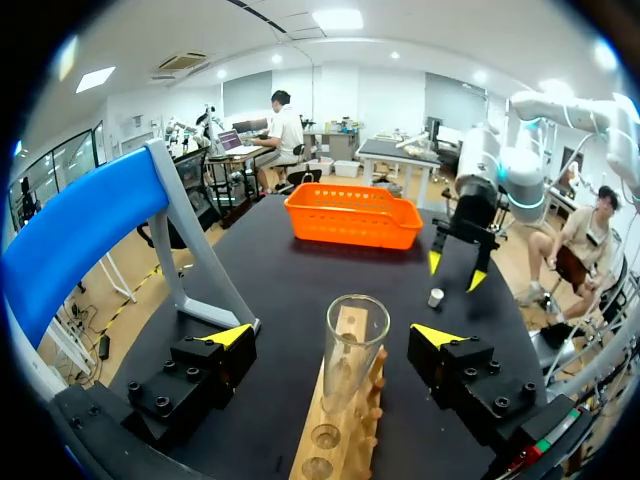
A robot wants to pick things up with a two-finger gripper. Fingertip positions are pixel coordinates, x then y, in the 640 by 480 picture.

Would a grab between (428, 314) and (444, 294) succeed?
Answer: Yes

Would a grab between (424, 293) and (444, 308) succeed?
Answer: Yes

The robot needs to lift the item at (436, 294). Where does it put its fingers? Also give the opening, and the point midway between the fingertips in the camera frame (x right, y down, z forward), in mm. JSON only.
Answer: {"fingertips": [[423, 296], [443, 306]], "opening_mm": 41, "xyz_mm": [174, 87, 321]}

